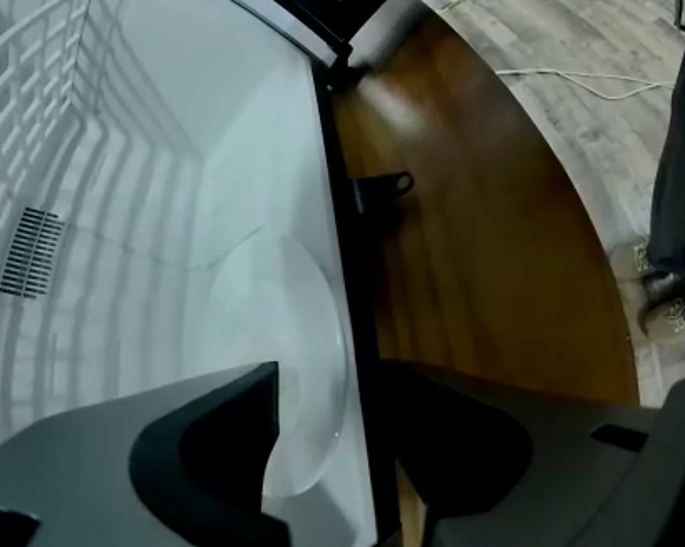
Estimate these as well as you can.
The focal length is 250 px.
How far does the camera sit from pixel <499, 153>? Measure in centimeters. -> It's about 15.3cm away.
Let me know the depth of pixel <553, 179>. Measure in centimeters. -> About 13.1cm from the camera.
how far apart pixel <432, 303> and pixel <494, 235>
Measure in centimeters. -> ~6.4cm
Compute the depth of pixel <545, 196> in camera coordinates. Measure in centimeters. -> Pixel <545, 196> sits about 13.5cm away.
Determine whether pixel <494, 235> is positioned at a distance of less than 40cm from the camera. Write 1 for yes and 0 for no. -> 1
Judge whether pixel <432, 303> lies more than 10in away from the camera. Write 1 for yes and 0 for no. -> 0
